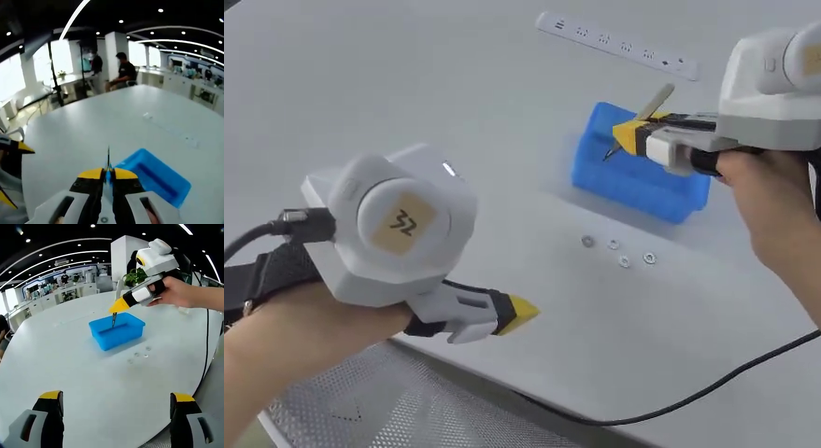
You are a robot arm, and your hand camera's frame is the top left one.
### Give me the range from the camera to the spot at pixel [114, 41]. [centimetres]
289.4

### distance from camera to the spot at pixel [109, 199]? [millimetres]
159

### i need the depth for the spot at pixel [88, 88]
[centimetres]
210.9

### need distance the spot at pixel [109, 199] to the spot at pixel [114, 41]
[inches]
152.9

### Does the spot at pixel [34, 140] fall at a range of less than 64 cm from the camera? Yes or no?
Yes.

